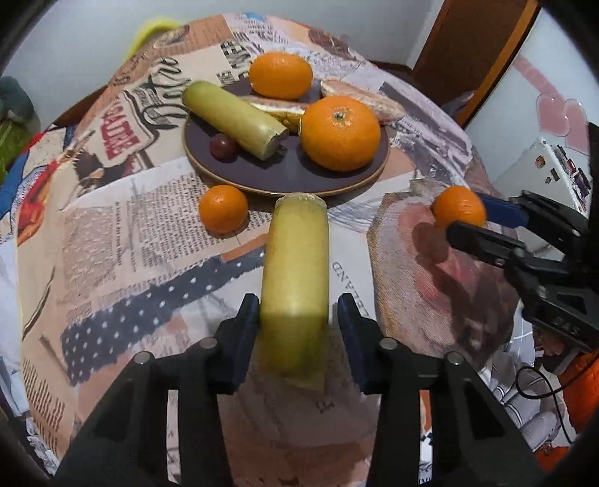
Estimate depth: the spot at [245, 283]. Round it. Reply in plain English.
Answer:
Looking through the camera, the spot at [245, 283] is about 14 cm away.
Can you tell how far the spot at [202, 106] is from the camera? Round it. Reply in plain English.
Answer:
The camera is separated from the spot at [202, 106] by 16 cm.
How far off is the spot at [129, 201] from whoever took this picture? Round it. Reply in plain English.
Answer:
The spot at [129, 201] lies at roughly 15 cm from the camera.
For this photo, is the spot at [131, 161] or the spot at [327, 67] closer to the camera? Reply in plain English.
Answer:
Looking at the spot at [131, 161] and the spot at [327, 67], what sits nearer the lens is the spot at [131, 161].
Tell me the distance from the camera to the spot at [310, 214]. Round it. Reply in plain English.
Answer:
The range from the camera to the spot at [310, 214] is 13 cm.
Give me the depth of the spot at [298, 99]. Round it. Reply in plain English.
Answer:
Measured from the camera, the spot at [298, 99] is 21 cm away.
